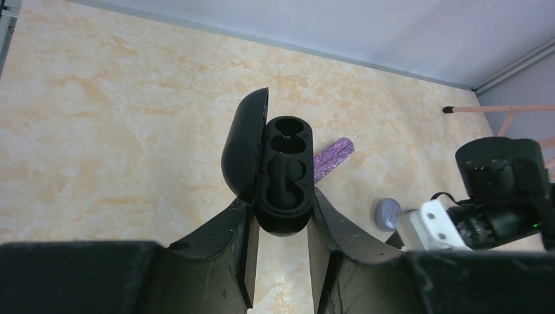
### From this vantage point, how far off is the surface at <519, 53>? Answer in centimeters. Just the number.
80.0

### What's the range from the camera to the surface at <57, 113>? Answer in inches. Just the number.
14.9

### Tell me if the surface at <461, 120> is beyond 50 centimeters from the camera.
Yes

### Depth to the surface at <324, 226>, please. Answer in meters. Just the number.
0.091

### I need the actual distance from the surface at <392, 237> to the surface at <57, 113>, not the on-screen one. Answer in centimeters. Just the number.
47.0

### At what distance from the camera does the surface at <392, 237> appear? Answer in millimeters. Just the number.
352

